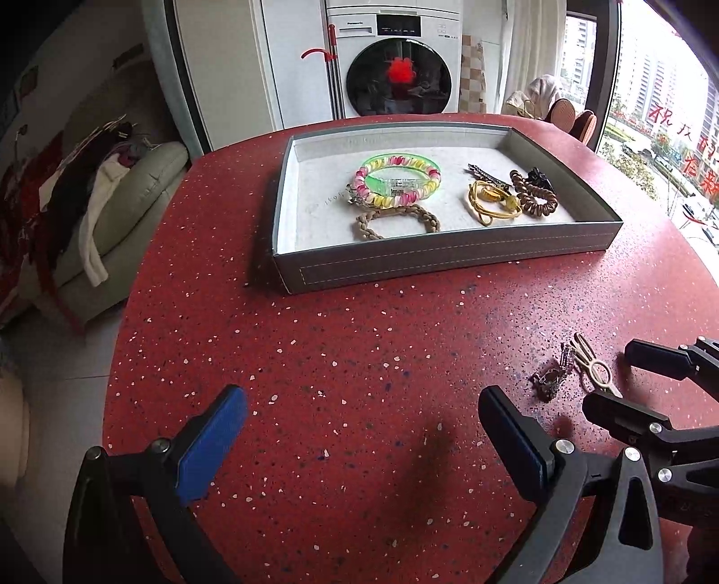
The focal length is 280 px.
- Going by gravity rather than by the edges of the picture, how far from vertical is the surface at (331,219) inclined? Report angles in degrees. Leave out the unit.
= 89
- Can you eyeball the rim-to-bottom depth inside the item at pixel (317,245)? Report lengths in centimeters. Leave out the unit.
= 3
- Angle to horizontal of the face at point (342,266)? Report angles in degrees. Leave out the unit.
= 89
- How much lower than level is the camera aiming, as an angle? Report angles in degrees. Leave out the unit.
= 51
